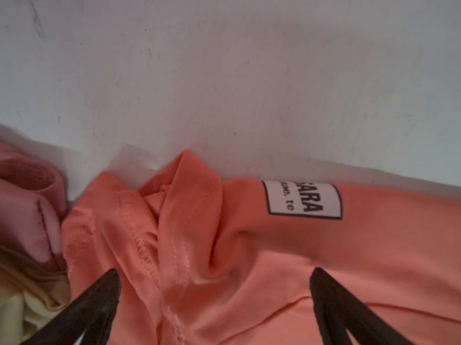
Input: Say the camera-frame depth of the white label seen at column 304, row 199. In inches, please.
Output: Roughly 4 inches
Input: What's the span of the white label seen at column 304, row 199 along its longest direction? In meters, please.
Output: Roughly 0.04 meters
